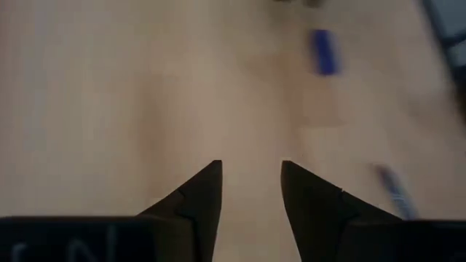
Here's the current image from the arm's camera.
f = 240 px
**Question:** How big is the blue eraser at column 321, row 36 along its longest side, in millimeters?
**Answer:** 50 millimeters

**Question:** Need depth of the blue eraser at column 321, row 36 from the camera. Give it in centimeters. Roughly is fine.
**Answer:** 24 centimeters

